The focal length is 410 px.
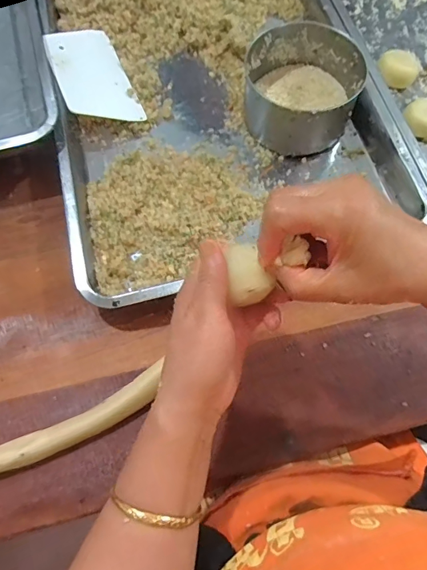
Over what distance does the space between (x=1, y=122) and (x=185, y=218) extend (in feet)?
0.88

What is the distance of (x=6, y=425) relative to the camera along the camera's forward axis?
40.6 cm

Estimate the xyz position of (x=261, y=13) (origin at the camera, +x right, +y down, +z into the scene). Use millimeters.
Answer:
(71, -404, 615)

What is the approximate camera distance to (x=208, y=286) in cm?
28.5

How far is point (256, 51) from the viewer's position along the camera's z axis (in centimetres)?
50.6

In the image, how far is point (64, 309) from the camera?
17.86 inches

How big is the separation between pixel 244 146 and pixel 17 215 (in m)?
0.29

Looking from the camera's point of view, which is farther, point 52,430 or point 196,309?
point 52,430

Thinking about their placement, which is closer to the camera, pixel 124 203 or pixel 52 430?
pixel 52 430

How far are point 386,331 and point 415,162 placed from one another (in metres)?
0.20

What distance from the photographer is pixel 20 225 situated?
48.5 centimetres

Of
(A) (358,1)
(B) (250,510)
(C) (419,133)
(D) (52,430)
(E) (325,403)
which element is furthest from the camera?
(A) (358,1)

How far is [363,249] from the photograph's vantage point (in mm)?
248

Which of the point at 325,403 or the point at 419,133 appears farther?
the point at 419,133

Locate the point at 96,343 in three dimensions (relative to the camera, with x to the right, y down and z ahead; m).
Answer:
(-0.125, 0.063, 0.442)

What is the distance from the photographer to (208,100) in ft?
1.84

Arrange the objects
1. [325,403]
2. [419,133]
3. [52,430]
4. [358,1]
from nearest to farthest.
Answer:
[52,430]
[325,403]
[419,133]
[358,1]

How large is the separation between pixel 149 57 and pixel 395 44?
36.8cm

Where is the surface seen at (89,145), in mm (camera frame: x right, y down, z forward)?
(-156, -175, 519)

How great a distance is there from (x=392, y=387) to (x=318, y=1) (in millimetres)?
531

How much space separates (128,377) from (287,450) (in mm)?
178

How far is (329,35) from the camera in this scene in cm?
50.2

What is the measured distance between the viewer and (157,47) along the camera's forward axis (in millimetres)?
581
